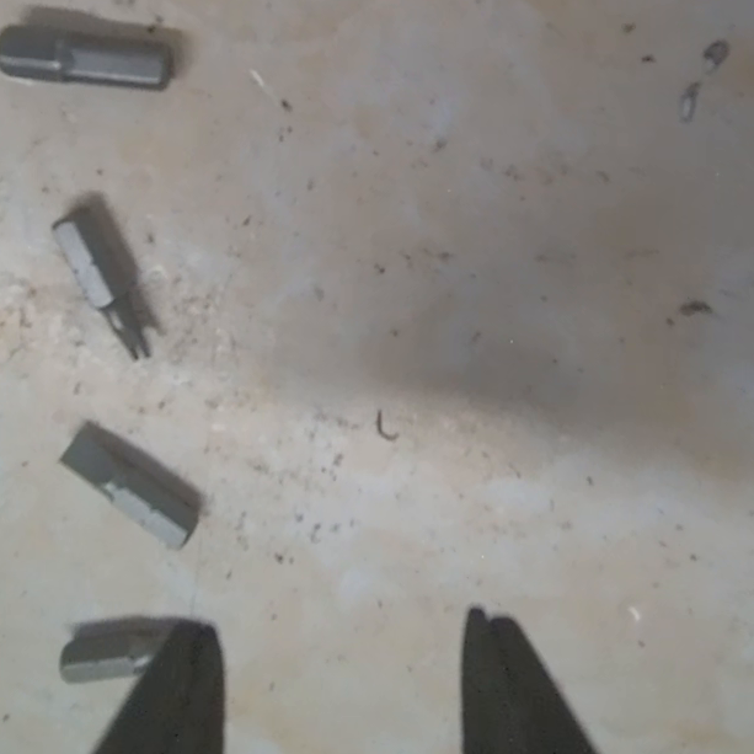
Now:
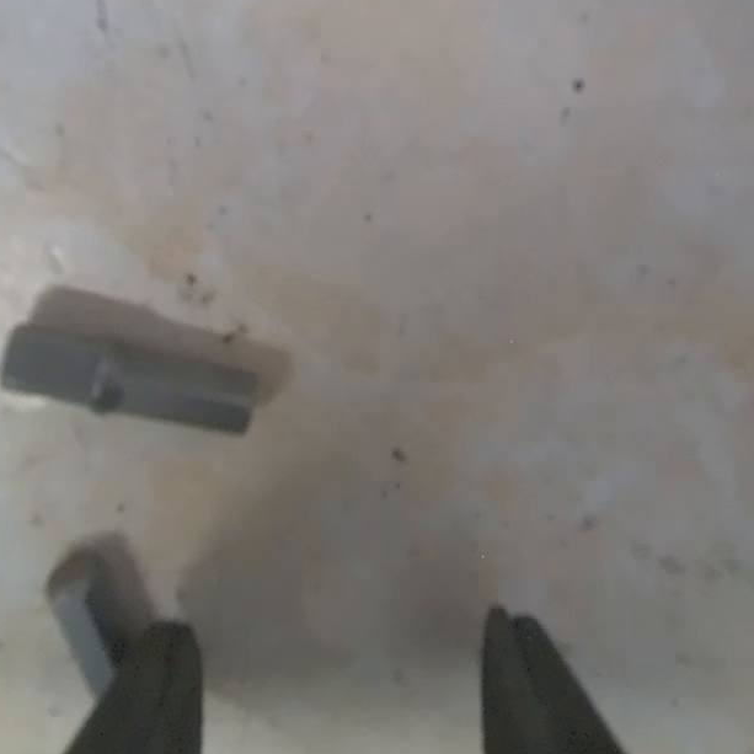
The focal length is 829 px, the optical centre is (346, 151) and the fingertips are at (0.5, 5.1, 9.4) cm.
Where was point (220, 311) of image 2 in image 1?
[142, 9]
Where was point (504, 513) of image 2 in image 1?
[374, 143]
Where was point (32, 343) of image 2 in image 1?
[14, 35]
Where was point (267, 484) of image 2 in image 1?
[196, 140]
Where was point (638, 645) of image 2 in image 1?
[502, 248]
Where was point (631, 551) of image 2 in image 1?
[479, 165]
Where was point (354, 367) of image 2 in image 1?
[242, 38]
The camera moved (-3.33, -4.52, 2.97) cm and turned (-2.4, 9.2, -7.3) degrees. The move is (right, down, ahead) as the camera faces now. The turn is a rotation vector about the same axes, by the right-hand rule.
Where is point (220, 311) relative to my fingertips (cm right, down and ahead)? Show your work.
In image 1: (142, 9)
Lens distortion: small
Corrected for the turn = (142, 9) rotated by (2.4, -9.2, 7.3) degrees = (15, -71)
Shift in y = -71 - 311 = -382 px
Pixels from centre = -71 - 151 = -222 px
Depth = (focal length * move down - pixels from centre * move ahead) / shift = (829 * (-4.52) - (-222) * 2.97) / (-382) = (-3747.08 - (-659.34)) / (-382) = -3087.74 / (-382) = 8.1 cm
Right of the camera = (x - centre x) * depth / focal length = (220 - 346) * 8.1 / 829 = -1.2 cm
Down from the camera = (y - centre y) * depth / focal length = (311 - 151) * 8.1 / 829 = 1.6 cm
From the fingertips = (right, down, depth) - fingertips = (-1.2, 1.6, 8.1) - (0.5, 5.1, 9.4) = (-1.7, -3.5, -1.3) cm
Between the fingers? no
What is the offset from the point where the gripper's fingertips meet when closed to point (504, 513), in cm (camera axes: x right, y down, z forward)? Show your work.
In image 1: (374, 143)
Lens distortion: small
Corrected for the turn = (374, 143) rotated by (2.4, -9.2, 7.3) degrees = (244, 103)
Shift in y = 103 - 513 = -410 px
Pixels from centre = 103 - 151 = -48 px
Depth = (focal length * move down - pixels from centre * move ahead) / shift = (829 * (-4.52) - (-48) * 2.97) / (-410) = (-3747.08 - (-142.56)) / (-410) = -3604.52 / (-410) = 8.8 cm
Right of the camera: about 1.7 cm
Down from the camera: about 3.6 cm
From the fingertips = (right, down, depth) - fingertips = (1.7, 3.6, 8.8) - (0.5, 5.1, 9.4) = (1.2, -1.5, -0.6) cm
Between the fingers? maybe
